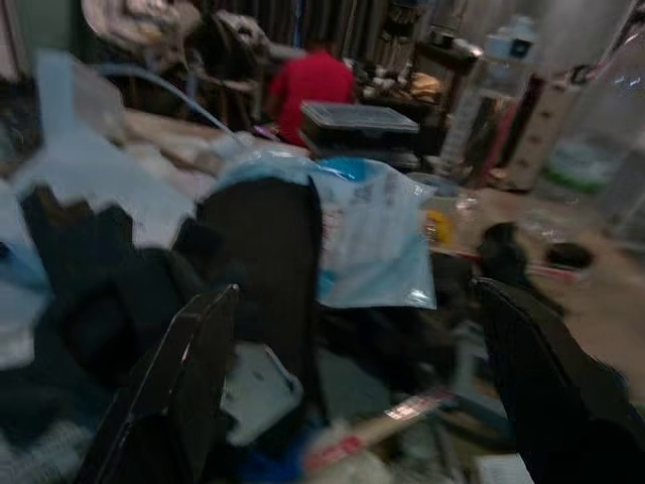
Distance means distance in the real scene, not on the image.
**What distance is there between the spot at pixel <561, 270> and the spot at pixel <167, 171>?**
18.3 in

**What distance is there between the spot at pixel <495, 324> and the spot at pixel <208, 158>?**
21.2 in

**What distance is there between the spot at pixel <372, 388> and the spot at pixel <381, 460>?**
2.1 in

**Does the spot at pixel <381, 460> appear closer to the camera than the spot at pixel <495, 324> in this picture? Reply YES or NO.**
NO

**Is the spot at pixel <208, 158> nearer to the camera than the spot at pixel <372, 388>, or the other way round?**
The spot at pixel <372, 388>

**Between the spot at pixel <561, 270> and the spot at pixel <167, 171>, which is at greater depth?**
The spot at pixel <561, 270>

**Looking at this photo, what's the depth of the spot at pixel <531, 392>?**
3.1 in

